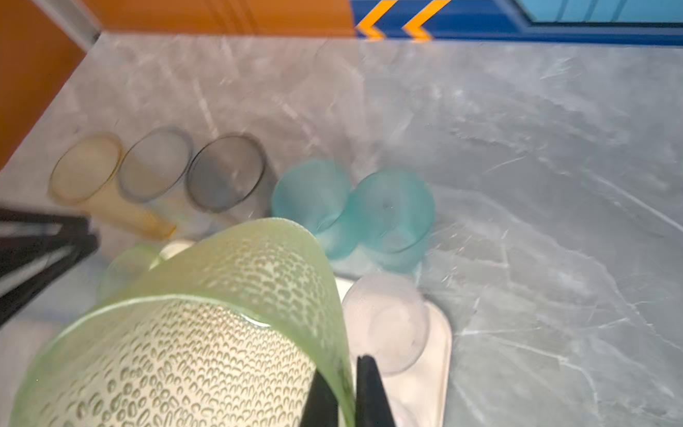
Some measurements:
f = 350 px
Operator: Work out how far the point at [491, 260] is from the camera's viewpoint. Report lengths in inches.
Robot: 16 inches.
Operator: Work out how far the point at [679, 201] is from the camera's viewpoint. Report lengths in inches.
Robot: 15 inches.
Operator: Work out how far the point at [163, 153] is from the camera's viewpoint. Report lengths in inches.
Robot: 16 inches.
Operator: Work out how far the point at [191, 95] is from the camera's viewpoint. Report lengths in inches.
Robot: 24 inches.
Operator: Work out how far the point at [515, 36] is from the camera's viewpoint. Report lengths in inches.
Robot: 21 inches.
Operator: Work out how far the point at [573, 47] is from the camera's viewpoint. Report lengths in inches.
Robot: 19 inches.
